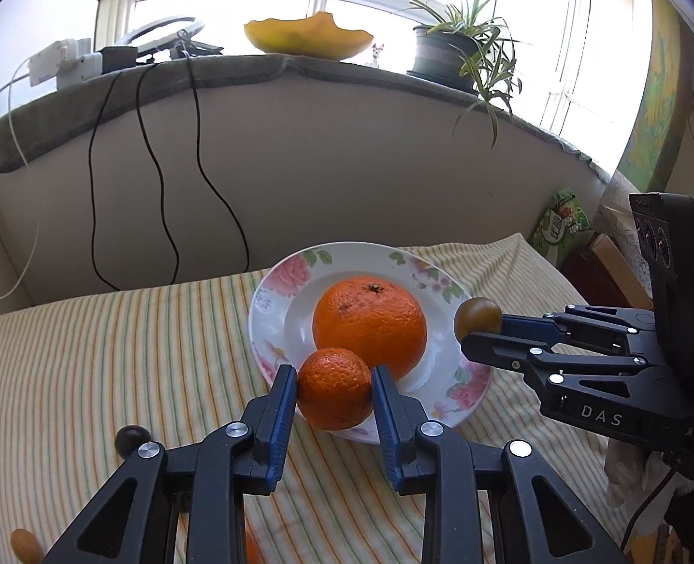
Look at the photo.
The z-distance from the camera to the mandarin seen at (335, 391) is 11 cm.
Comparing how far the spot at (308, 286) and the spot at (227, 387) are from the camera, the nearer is the spot at (227, 387).
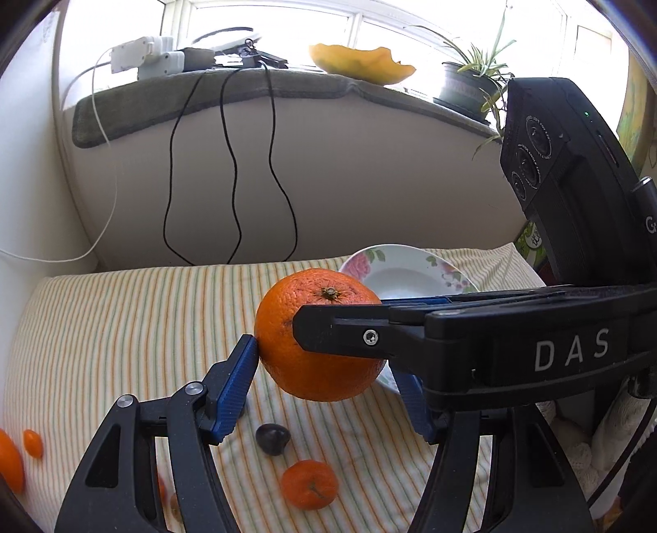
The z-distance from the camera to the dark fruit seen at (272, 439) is 14 cm.
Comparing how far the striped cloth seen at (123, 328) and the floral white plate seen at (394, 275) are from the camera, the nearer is the striped cloth.
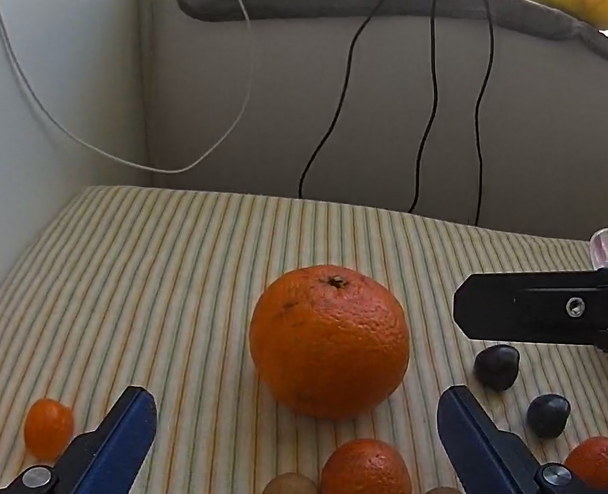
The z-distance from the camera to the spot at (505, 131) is 42 cm.
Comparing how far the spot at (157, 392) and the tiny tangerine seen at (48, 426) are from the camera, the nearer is the tiny tangerine seen at (48, 426).
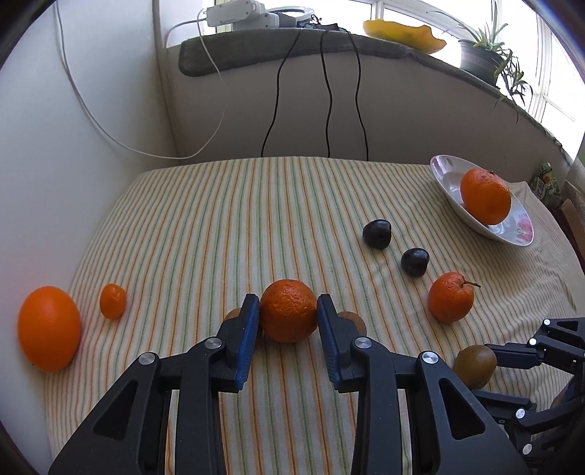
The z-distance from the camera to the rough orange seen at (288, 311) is 11 cm.
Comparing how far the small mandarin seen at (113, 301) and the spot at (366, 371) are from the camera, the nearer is the spot at (366, 371).
